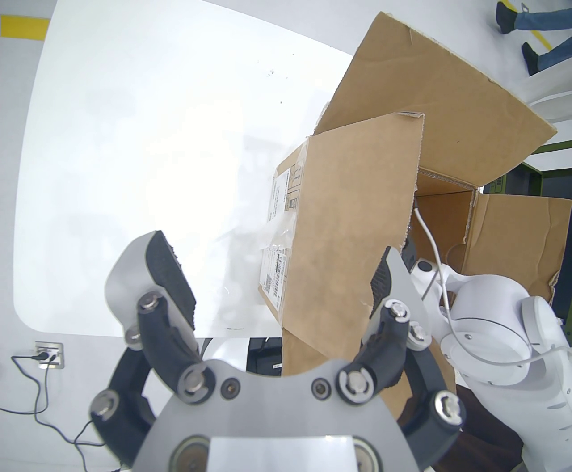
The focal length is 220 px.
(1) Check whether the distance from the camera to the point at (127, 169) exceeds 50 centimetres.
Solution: No.
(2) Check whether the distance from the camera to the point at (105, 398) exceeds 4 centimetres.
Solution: Yes.
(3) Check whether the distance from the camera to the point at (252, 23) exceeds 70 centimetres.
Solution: No.
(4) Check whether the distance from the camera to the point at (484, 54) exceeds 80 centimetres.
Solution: Yes.
